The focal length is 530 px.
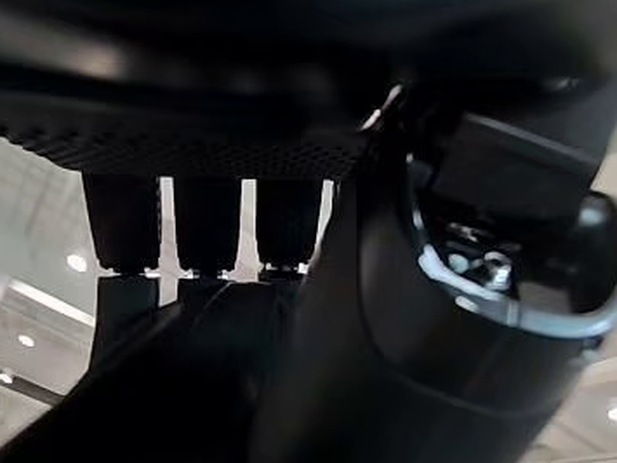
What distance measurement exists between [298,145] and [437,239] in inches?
1.19

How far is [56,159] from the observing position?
0.082 m

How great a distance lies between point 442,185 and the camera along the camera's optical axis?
0.214 feet

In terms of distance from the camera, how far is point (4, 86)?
0.062 metres

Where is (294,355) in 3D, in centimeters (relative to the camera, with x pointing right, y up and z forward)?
(-0.2, -1.8, 7.3)

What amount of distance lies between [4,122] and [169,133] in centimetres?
2.1

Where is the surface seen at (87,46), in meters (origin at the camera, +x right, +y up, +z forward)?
(-0.025, 0.021, 0.060)

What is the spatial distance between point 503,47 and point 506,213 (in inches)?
0.76

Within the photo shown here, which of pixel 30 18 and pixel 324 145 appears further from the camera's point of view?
pixel 324 145

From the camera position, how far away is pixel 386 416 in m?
0.064

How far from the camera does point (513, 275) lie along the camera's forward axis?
6.7cm

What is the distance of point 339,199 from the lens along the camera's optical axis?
0.072 m

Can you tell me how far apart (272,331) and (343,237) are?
39mm

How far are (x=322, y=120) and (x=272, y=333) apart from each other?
4.6 centimetres

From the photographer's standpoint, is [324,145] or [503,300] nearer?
[503,300]

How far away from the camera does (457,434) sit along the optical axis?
0.064 metres

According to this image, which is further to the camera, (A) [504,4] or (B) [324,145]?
(B) [324,145]

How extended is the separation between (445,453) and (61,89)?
64 mm

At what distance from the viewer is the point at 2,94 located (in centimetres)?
6.3

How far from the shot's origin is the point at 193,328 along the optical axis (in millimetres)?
97

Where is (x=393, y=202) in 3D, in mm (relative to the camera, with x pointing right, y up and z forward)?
(10, 3, 64)
